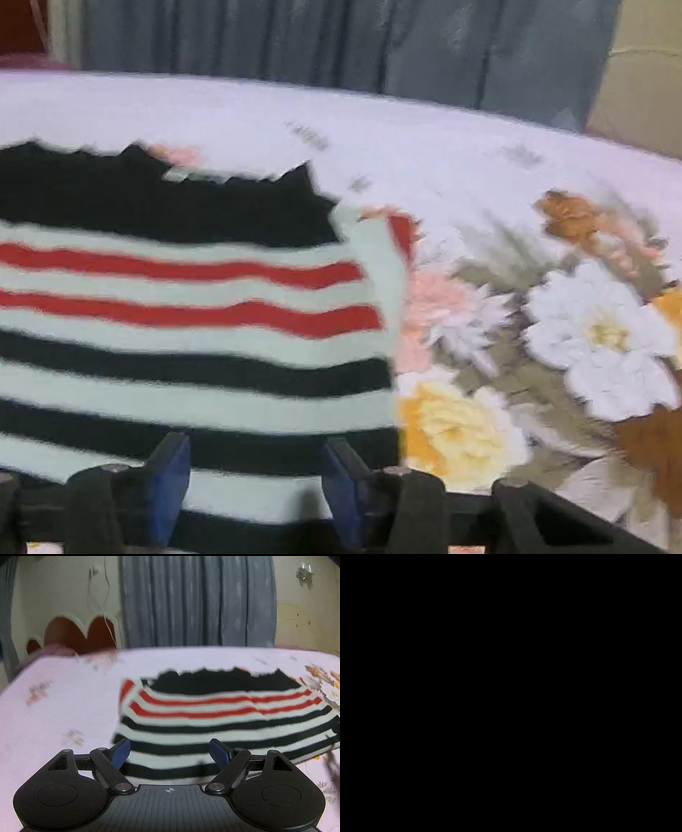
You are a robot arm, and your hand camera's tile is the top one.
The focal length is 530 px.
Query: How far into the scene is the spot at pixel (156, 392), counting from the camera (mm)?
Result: 210 mm.
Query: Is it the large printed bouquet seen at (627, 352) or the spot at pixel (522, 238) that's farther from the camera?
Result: The spot at pixel (522, 238) is further.
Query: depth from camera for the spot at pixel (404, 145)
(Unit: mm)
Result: Maybe 493 mm.
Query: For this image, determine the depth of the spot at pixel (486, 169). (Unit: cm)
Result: Approximately 48.5 cm.
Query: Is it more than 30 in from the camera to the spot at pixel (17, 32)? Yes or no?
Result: yes
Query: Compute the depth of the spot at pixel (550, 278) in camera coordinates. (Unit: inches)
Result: It's about 14.0 in away.
